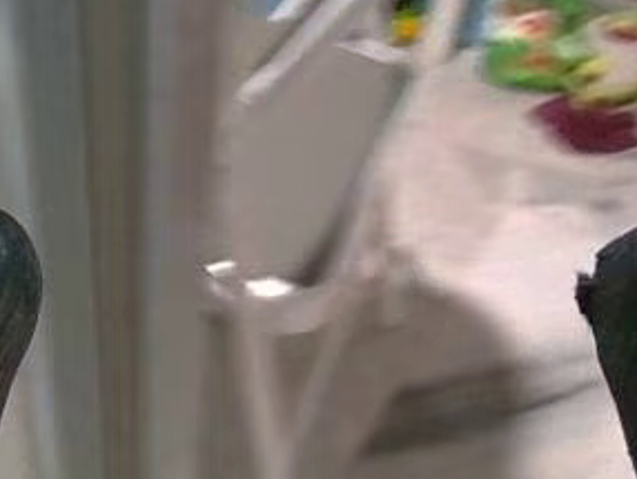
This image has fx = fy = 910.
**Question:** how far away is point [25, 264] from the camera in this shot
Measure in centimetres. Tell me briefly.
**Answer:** 9.3 centimeters from the camera.

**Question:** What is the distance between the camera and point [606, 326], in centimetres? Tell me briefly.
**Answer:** Somewhere near 10.2 centimeters.

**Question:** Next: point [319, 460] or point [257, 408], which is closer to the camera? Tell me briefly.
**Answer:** Closer: point [257, 408]

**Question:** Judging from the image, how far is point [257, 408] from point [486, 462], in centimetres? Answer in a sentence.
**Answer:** I'd say 38.3 centimeters.

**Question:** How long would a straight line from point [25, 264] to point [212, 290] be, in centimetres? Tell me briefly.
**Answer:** Somewhere around 52.2 centimeters.

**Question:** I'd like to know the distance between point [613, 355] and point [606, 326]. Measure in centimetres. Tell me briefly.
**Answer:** About 0.3 centimeters apart.

